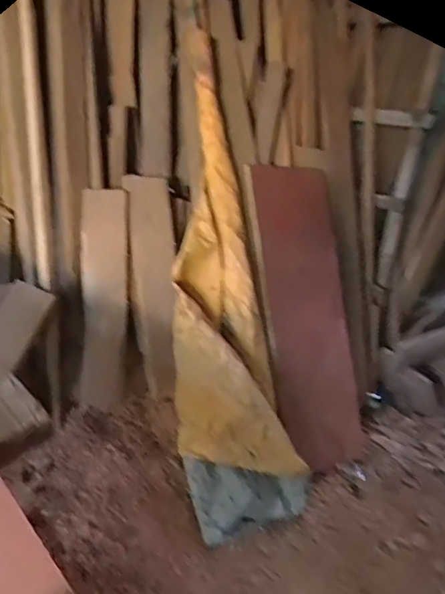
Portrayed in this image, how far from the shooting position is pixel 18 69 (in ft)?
5.058

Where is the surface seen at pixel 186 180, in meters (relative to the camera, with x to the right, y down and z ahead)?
(-0.151, -0.482, 1.936)

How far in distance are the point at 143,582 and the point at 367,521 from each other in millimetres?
814

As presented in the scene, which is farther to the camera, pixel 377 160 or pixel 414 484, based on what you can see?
pixel 377 160

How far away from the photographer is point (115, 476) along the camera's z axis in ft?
5.195

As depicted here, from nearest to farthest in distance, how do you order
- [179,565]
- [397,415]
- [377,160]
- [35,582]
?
[35,582], [179,565], [397,415], [377,160]

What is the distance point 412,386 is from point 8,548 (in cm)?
195.0

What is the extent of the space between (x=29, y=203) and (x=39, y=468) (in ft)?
2.957

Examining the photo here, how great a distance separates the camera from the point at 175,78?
1.878 meters

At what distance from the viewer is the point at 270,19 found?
2112 millimetres

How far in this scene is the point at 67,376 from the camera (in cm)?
166.4

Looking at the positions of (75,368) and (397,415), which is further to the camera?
(397,415)

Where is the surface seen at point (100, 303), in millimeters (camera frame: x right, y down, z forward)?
(-446, 23, 1705)

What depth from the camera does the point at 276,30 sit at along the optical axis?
2088mm

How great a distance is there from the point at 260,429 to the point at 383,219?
1.164m

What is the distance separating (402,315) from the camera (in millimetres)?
2277

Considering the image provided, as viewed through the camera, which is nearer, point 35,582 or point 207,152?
point 35,582

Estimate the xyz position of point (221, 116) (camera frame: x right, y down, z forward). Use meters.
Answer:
(-0.004, -0.718, 1.850)

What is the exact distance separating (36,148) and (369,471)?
172.8cm

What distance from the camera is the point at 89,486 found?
5.040 ft

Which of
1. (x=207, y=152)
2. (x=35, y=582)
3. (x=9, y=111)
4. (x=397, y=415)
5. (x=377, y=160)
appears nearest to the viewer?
(x=35, y=582)

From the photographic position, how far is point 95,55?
1.819 m

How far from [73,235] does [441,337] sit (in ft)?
5.605
